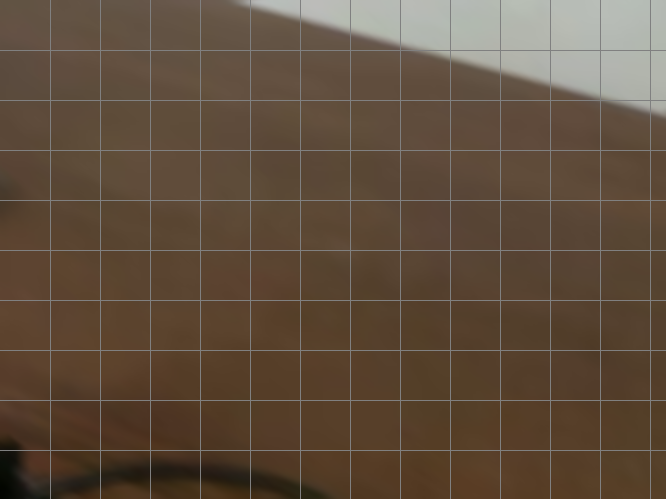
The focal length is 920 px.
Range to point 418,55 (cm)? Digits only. 63.9
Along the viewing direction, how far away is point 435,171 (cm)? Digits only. 50.5
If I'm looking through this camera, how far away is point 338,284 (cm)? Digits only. 41.5
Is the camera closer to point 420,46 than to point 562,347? no
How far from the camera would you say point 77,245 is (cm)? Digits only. 42.3
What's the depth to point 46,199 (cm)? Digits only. 45.0
